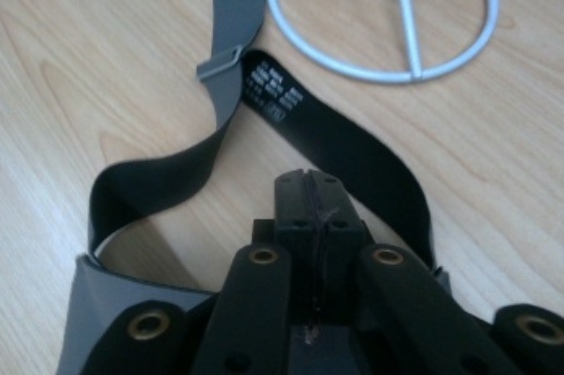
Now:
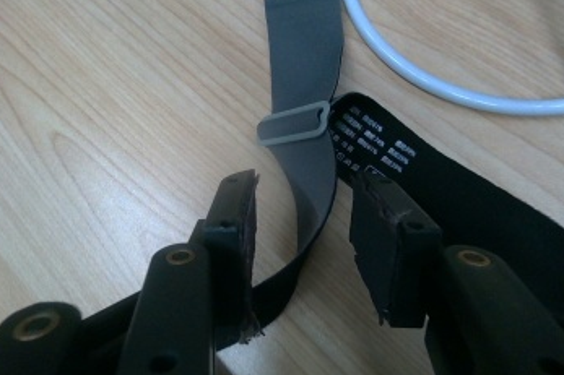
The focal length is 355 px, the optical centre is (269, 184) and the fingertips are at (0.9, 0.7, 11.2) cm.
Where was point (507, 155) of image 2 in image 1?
[362, 106]
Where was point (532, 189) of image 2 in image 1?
[375, 127]
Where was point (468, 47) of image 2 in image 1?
[346, 40]
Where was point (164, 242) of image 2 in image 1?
[118, 141]
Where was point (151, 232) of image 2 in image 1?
[109, 133]
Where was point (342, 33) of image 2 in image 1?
[264, 21]
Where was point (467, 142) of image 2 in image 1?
[337, 95]
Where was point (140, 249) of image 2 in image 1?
[99, 144]
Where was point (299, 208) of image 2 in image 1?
[218, 118]
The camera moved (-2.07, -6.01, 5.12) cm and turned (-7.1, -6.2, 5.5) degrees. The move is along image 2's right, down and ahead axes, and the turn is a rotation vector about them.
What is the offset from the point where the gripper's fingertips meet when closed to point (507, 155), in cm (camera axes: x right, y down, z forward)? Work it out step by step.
In image 1: (362, 106)
Lens distortion: small
Corrected for the turn = (362, 106) rotated by (7.1, 6.2, -5.5) degrees = (398, 43)
Parallax in y = 43 - 155 = -112 px
Pixels from centre = 43 - 184 = -141 px
Depth = (focal length * move down - pixels from centre * move ahead) / parallax = (355 * (-6.01) - (-141) * 5.12) / (-112) = (-2133.55 - (-721.92)) / (-112) = -1411.63 / (-112) = 12.6 cm
Right of the camera ≈ 8.6 cm
Down from the camera ≈ -1.1 cm
From the fingertips = (right, down, depth) - fingertips = (8.6, -1.1, 12.6) - (0.9, 0.7, 11.2) = (7.7, -1.8, 1.4) cm
Between the fingers? no
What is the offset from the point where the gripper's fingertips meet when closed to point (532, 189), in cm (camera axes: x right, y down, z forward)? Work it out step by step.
In image 1: (375, 127)
Lens distortion: small
Corrected for the turn = (375, 127) rotated by (7.1, 6.2, -5.5) degrees = (414, 65)
Parallax in y = 65 - 189 = -124 px
Pixels from centre = 65 - 184 = -119 px
Depth = (focal length * move down - pixels from centre * move ahead) / parallax = (355 * (-6.01) - (-119) * 5.12) / (-124) = (-2133.55 - (-609.28)) / (-124) = -1524.27 / (-124) = 12.3 cm
Right of the camera = (x - centre x) * depth / focal length = (532 - 269) * 12.3 / 355 = 9.1 cm
Down from the camera = (y - centre y) * depth / focal length = (189 - 184) * 12.3 / 355 = 0.2 cm
From the fingertips = (right, down, depth) - fingertips = (9.1, 0.2, 12.3) - (0.9, 0.7, 11.2) = (8.2, -0.5, 1.1) cm
Between the fingers? no
